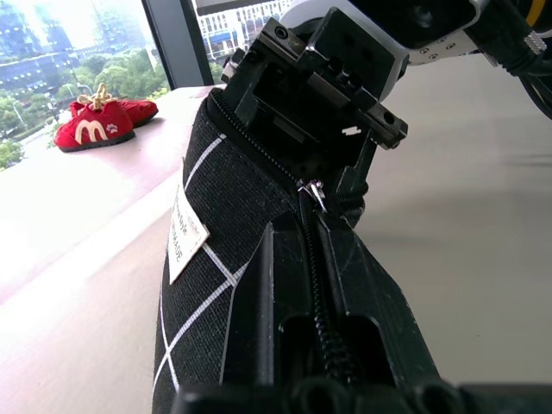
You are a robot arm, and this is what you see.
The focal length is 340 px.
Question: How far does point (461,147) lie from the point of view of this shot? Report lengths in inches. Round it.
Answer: 12

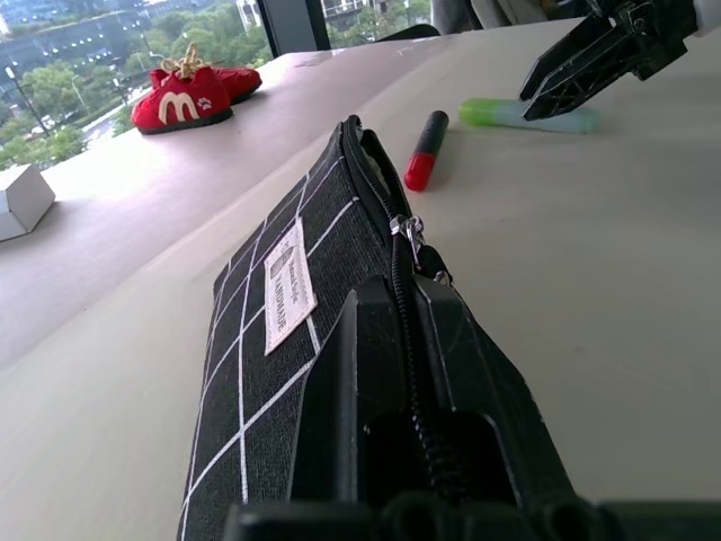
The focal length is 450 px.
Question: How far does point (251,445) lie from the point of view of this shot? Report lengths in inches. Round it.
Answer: 5

